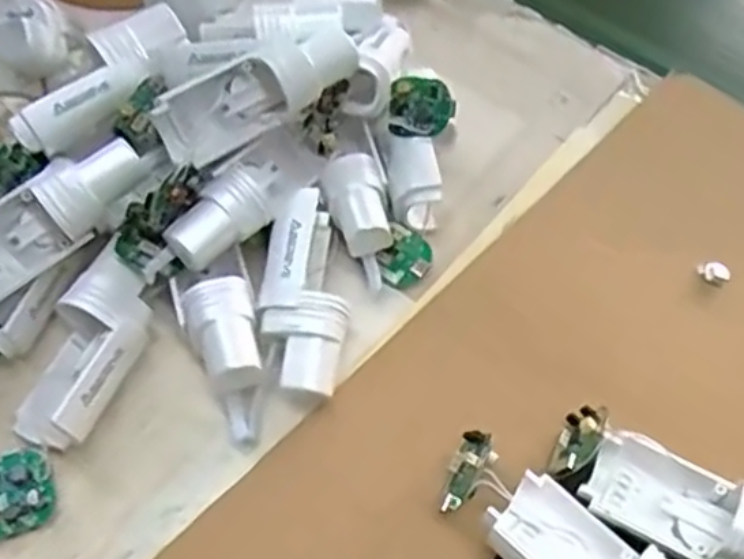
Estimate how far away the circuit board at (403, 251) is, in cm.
39.9
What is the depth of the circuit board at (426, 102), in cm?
40.4
